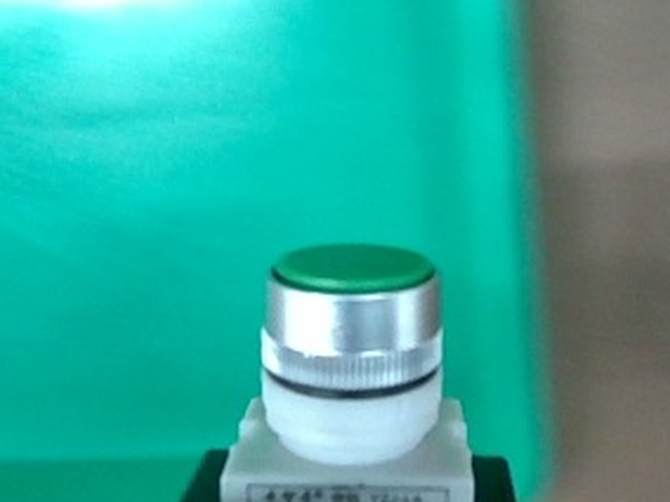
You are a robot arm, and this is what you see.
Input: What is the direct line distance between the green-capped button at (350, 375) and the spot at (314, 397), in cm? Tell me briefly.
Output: Somewhere around 0.7 centimetres.
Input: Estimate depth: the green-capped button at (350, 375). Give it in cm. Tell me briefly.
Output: I'd say 13.5 centimetres.
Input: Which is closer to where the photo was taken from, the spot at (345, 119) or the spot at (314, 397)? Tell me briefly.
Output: The spot at (314, 397) is the nearer one.
